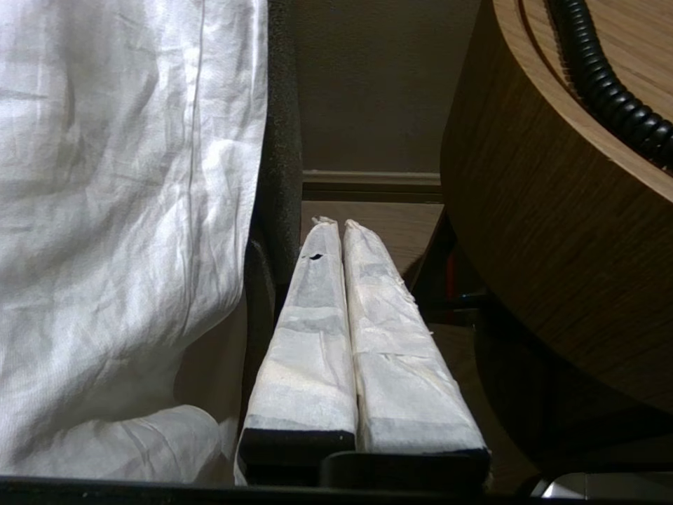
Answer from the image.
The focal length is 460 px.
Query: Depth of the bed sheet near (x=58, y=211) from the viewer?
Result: 15.8 centimeters
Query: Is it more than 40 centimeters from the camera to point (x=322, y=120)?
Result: yep
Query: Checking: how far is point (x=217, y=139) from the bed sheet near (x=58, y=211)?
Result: 9.9 centimeters
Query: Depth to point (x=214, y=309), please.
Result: 22.3 centimeters
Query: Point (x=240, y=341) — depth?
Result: 40.9 centimeters
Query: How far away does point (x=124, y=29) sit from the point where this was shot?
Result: 20.2 centimeters
